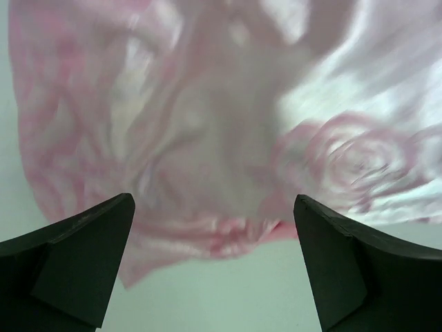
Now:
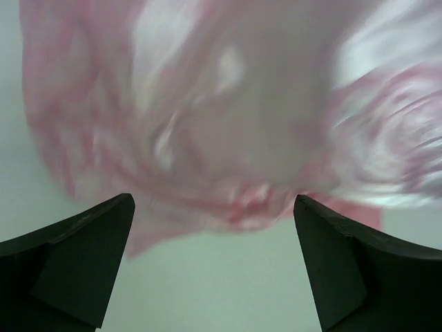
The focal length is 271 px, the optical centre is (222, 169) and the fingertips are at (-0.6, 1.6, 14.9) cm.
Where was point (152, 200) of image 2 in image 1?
[140, 236]
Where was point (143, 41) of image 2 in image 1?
[117, 101]
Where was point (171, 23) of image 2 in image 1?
[138, 86]
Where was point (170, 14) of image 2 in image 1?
[137, 77]
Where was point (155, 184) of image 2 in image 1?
[141, 220]
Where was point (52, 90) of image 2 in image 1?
[45, 148]
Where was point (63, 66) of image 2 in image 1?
[52, 128]
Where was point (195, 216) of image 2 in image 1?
[181, 246]
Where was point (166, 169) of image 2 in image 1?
[150, 206]
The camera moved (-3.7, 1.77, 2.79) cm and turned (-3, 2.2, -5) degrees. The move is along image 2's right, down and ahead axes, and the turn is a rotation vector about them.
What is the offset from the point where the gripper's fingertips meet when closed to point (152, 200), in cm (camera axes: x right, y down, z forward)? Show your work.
In image 1: (140, 236)
Lens distortion: small
Without the rotation = (140, 236) rotated by (3, -2.2, 5) degrees = (125, 214)
Shift in x = 125 - 152 = -27 px
Pixels from centre = 125 - 222 = -97 px
Depth = (focal length · move right - pixels from centre · move ahead) / shift = (271 · (-3.7) - (-97) · 2.79) / (-27) = (-1002.7 - (-270.63)) / (-27) = -732.07 / (-27) = 27.1 cm
Right of the camera = (x - centre x) · depth / focal length = (152 - 222) · 27.1 / 271 = -7.0 cm
Down from the camera = (y - centre y) · depth / focal length = (200 - 169) · 27.1 / 271 = 3.1 cm
From the fingertips = (right, down, depth) - fingertips = (-7.0, 3.1, 27.1) - (-0.6, 1.6, 14.9) = (-6.4, 1.5, 12.2) cm
Between the fingers? no
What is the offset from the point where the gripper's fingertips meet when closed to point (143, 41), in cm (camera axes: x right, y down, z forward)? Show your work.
In image 1: (117, 101)
Lens distortion: small
Without the rotation = (117, 101) rotated by (3, -2.2, 5) degrees = (110, 75)
Shift in y = 75 - 41 = 34 px
Pixels from centre = 75 - 169 = -94 px
Depth = (focal length · move down - pixels from centre · move ahead) / shift = (271 · 1.77 - (-94) · 2.79) / 34 = (479.67 - (-262.26)) / 34 = 741.93 / 34 = 21.8 cm
Right of the camera ≈ -6.4 cm
Down from the camera ≈ -10.5 cm
From the fingertips = (right, down, depth) - fingertips = (-6.4, -10.5, 21.8) - (-0.6, 1.6, 14.9) = (-5.8, -12.1, 6.9) cm
Between the fingers? no
